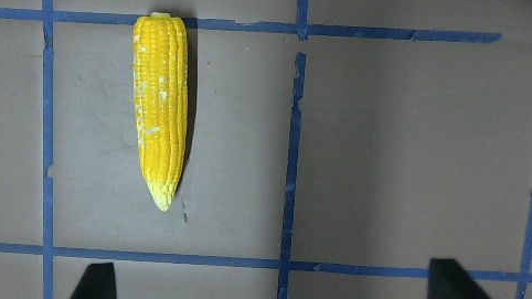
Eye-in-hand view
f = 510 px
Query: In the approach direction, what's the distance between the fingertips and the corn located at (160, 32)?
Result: Still 30.0 cm.
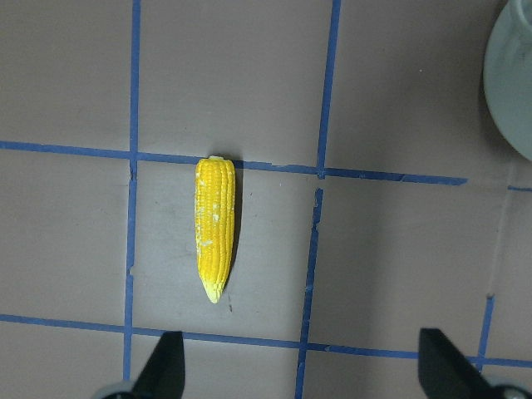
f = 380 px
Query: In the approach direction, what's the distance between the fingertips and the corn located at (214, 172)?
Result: Still 30.9 cm.
